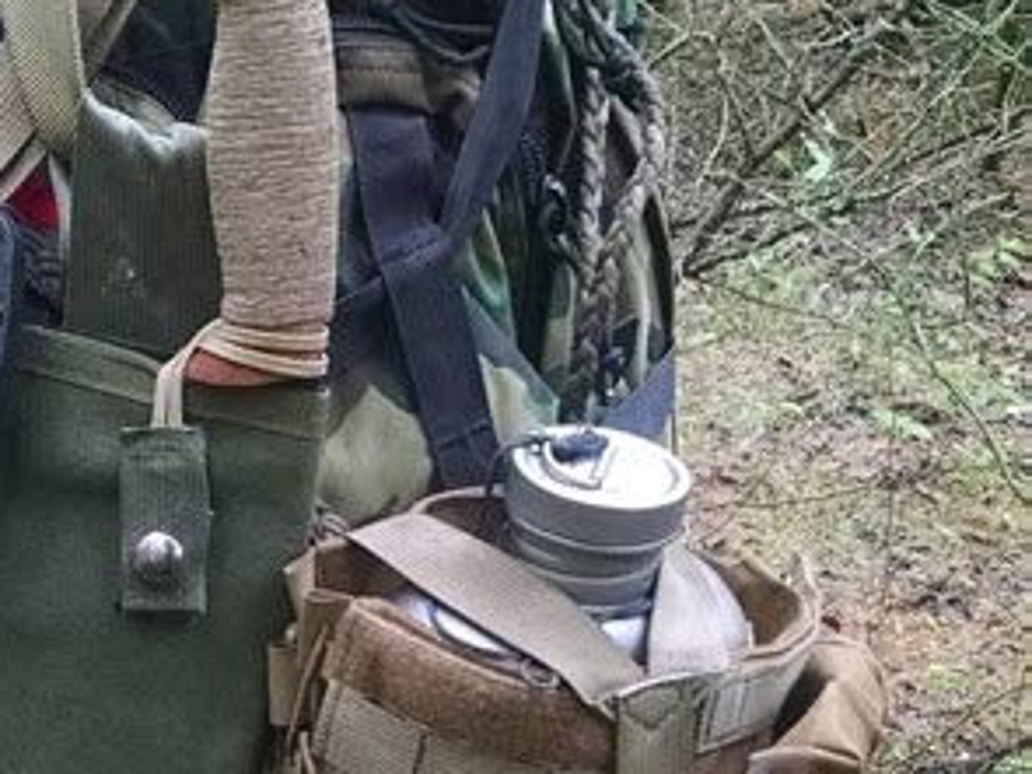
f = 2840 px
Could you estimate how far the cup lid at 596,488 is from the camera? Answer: 78.6 centimeters
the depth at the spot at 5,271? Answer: 80.4 centimeters
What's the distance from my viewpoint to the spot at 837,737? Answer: 77.6 centimeters
